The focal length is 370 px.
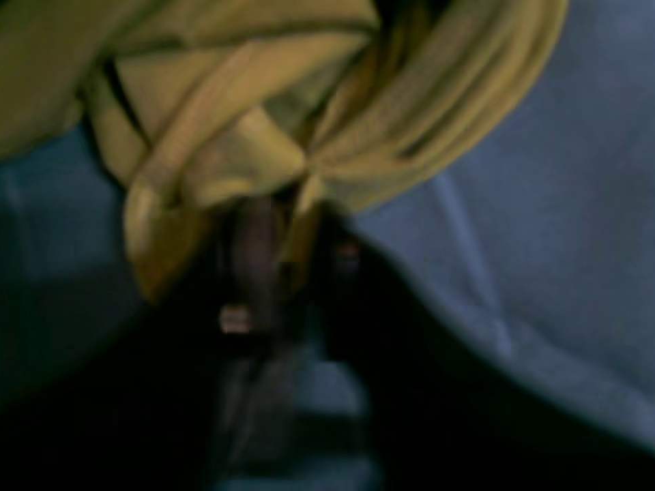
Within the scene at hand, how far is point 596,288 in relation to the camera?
9.9 centimetres

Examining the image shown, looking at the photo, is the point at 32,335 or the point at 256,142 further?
the point at 32,335

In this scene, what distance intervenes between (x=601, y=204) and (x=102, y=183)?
140mm

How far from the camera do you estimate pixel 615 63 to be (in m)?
0.099

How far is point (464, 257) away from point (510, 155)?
29mm

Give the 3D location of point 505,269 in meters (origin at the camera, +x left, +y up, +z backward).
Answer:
(-0.046, -0.006, -0.103)

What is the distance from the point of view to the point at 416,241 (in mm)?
103

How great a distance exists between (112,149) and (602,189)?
13.5 centimetres

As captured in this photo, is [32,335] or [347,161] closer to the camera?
[347,161]

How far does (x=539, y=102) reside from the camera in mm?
100

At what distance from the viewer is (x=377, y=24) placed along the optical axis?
0.095m

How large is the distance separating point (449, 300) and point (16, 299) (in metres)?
0.146

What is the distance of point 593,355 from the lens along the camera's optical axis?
10.0cm

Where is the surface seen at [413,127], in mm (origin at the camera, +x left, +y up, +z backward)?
(-20, 28, -92)

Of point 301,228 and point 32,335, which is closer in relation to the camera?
point 301,228

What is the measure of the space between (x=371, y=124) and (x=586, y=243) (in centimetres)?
6.1

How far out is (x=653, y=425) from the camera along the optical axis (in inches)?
3.88

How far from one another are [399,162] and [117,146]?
8.4 cm

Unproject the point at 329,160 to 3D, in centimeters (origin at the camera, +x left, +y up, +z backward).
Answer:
(0.0, 2.1, -9.5)

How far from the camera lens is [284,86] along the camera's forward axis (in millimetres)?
95

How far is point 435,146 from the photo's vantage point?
0.092 m
